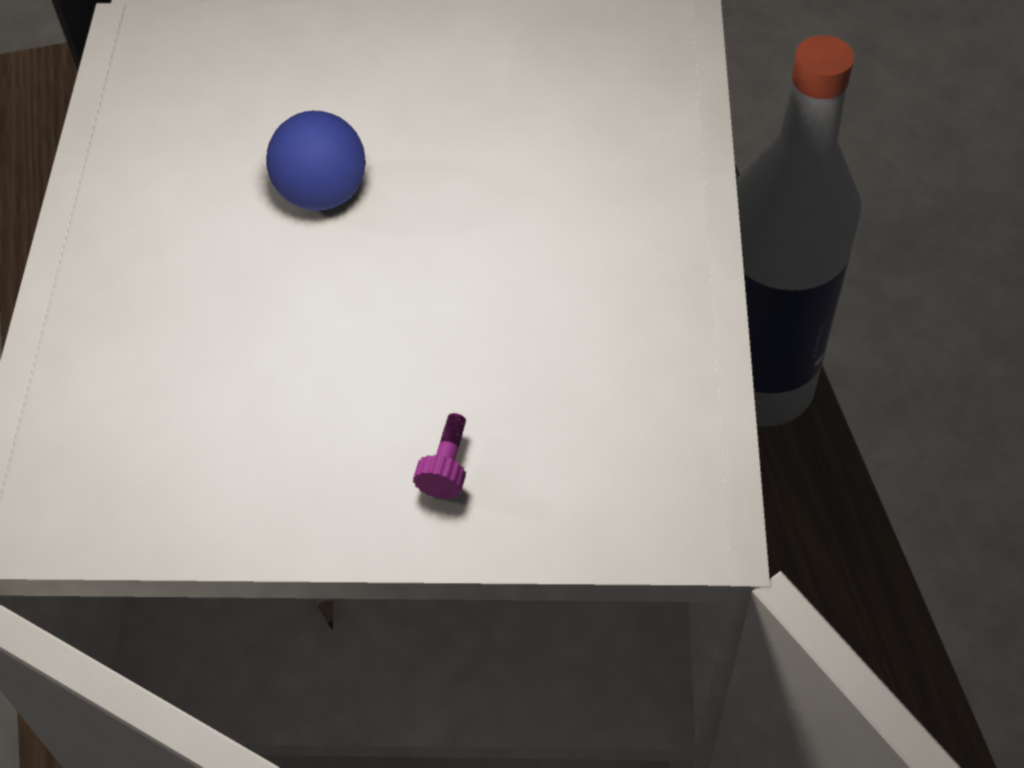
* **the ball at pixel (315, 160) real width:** 42 mm.
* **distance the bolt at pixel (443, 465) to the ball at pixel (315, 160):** 150 mm.
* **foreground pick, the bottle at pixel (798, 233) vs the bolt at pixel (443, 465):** The bolt.
